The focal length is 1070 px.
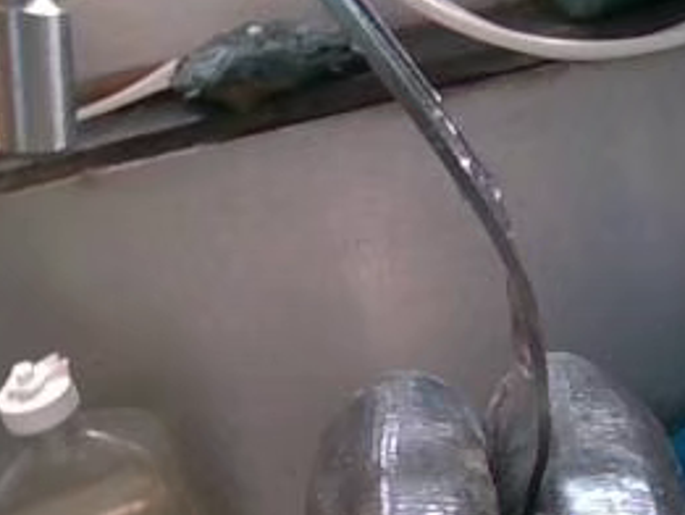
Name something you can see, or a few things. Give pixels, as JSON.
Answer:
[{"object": "thin metal fork", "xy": [442, 132]}]

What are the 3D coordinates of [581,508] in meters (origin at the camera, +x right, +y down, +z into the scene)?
(0.016, 0.017, 0.068)

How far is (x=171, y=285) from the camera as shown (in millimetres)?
420

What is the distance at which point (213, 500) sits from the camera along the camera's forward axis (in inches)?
17.93

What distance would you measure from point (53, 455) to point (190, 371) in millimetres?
72

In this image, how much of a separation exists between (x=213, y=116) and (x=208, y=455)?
14.6cm

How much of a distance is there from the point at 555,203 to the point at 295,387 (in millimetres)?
132

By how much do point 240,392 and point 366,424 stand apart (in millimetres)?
363

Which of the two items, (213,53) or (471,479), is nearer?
(471,479)

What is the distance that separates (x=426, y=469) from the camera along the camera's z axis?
7.3 centimetres

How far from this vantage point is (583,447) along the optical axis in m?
0.074

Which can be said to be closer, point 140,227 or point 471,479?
point 471,479

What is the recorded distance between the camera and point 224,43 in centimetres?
41.2

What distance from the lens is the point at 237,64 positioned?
393 mm

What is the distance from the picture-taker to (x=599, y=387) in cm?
8.3

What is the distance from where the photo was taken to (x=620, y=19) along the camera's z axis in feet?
1.276

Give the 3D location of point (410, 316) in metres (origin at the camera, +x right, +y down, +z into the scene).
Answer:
(0.029, 0.025, 0.430)

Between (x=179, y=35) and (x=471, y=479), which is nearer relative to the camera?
(x=471, y=479)
